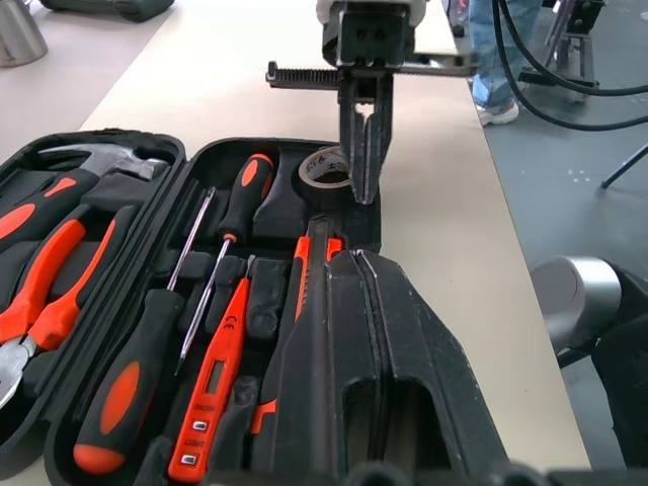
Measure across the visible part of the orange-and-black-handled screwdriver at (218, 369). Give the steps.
True size: about 1.8 cm
Edge pixels: (202, 364), (236, 375)
Apparent size = sqrt((236 - 202)^2 + (375 - 364)^2) = 36 px
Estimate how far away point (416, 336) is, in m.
0.06
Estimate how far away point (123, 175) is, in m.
0.30
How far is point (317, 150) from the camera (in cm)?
30.9
